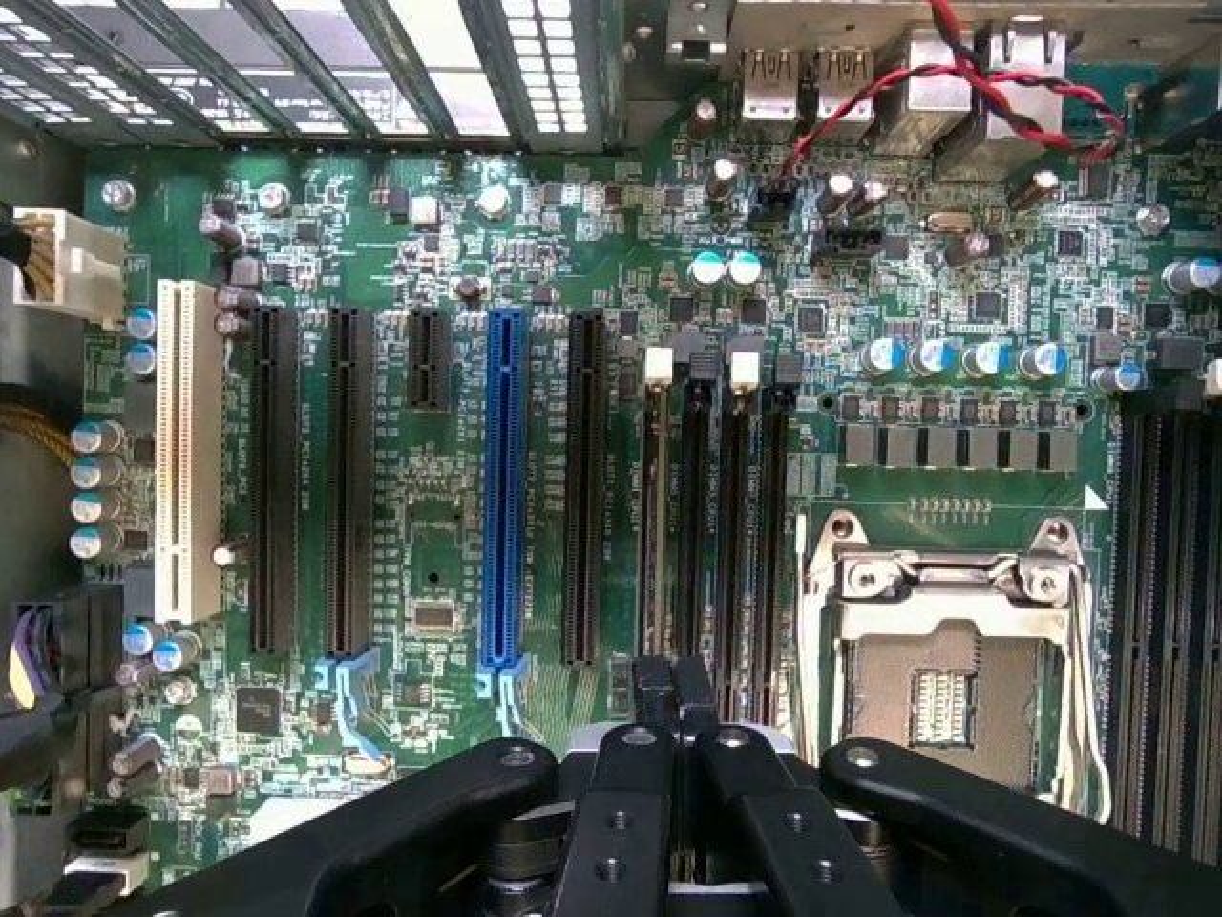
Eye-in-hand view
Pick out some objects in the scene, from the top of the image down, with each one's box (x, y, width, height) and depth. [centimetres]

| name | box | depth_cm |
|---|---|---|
| green motherboard | [84, 118, 1138, 765] | 18.7 |
| white power connector | [13, 208, 113, 123] | 18.0 |

